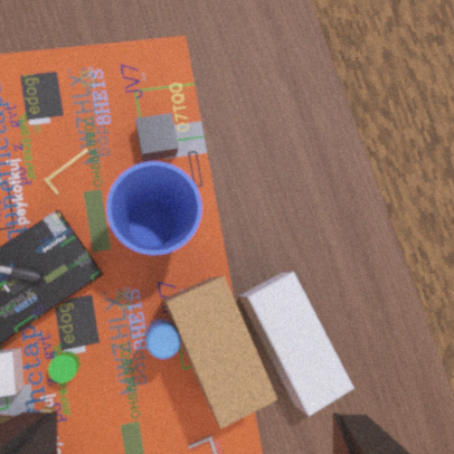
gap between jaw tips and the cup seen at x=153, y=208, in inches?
14.6 inches
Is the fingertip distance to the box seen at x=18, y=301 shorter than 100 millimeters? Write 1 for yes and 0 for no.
0
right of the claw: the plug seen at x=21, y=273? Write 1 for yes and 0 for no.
0
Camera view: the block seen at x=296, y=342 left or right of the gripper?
right
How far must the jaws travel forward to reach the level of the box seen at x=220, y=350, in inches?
10.7 inches
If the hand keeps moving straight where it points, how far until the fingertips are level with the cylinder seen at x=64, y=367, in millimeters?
305 millimeters
